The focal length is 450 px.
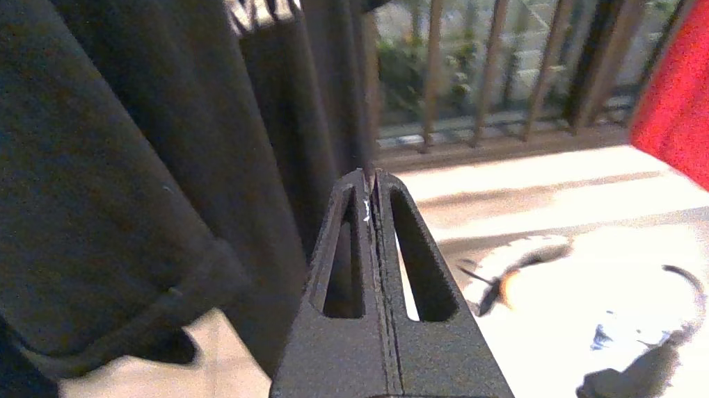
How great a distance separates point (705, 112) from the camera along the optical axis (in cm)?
64.6

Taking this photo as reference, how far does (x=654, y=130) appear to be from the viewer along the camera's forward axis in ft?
2.334

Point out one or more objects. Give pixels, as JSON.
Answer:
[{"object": "basket", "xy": [526, 254]}]

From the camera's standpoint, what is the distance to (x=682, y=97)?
66.0 cm

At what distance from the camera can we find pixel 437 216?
126.3 cm
